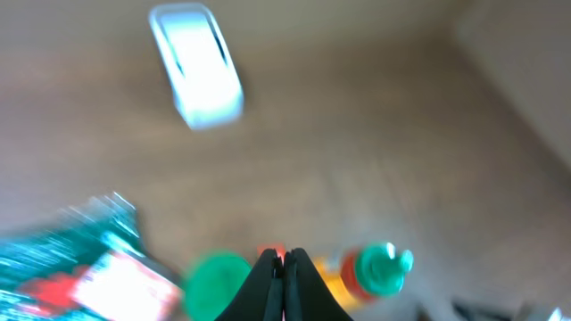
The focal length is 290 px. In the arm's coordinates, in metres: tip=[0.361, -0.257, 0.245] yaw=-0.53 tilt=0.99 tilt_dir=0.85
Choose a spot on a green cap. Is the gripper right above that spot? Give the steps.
Green cap: at (384, 266)
Going straight down, the gripper lands at: (218, 303)
Error right in the picture ≈ 0.114 m
Error up in the picture ≈ 0.021 m
Picture right, in the arm's axes = (cos(yaw), sin(yaw)) = (cos(-0.53), sin(-0.53)) = (0.863, -0.506)
Picture up, in the arm's axes = (-sin(yaw), cos(yaw)) = (0.506, 0.863)
Move = error right * picture right + error up * picture up = 0.114 * (0.863, -0.506) + 0.021 * (0.506, 0.863) = (0.109, -0.040) m
Target = tip + move = (0.361, -0.257) + (0.109, -0.040) = (0.470, -0.297) m
Distance to move = sqrt(0.109^2 + (-0.040)^2) = 0.116 m
Lined up (within 0.02 m)? 0.116 >= 0.02, so no
